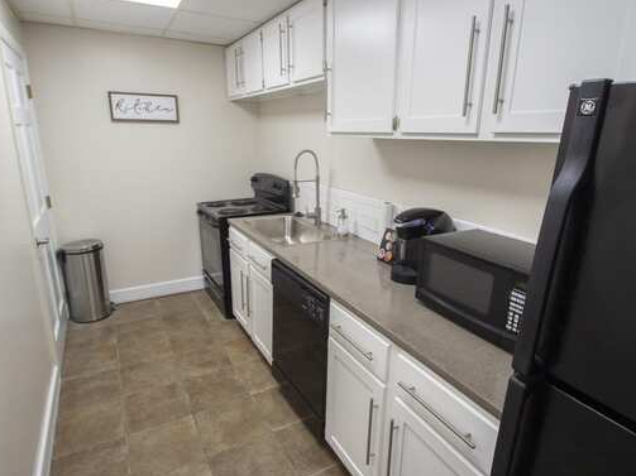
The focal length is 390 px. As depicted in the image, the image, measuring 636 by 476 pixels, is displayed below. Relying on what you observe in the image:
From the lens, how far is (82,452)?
6.53 ft

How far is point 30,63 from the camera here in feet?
9.90

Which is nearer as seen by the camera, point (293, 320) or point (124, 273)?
point (293, 320)

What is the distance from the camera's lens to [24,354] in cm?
177

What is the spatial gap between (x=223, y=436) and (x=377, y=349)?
1.19m

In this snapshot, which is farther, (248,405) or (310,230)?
(310,230)

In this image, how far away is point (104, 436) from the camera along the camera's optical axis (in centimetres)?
210

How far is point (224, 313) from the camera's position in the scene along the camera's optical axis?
11.1 feet

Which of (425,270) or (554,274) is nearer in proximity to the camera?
(554,274)

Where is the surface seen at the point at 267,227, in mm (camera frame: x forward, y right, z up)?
(3104, -402, 79)

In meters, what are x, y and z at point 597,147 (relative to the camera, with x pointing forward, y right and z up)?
(0.64, 0.46, 0.15)

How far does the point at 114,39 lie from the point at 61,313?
7.43 feet

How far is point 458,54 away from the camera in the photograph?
139cm

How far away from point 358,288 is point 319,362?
0.45m

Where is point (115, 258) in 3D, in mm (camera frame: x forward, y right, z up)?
(3619, -1872, -189)

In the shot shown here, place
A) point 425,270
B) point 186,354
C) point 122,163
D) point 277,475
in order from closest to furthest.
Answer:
1. point 425,270
2. point 277,475
3. point 186,354
4. point 122,163

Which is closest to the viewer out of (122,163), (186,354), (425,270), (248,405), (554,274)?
(554,274)

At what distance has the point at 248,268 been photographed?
8.91 ft

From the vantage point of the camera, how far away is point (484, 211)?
68.7 inches

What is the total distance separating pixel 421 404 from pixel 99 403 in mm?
2041

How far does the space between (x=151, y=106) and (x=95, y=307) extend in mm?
1818

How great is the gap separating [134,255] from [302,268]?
2.42m

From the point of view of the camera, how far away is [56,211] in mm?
3303
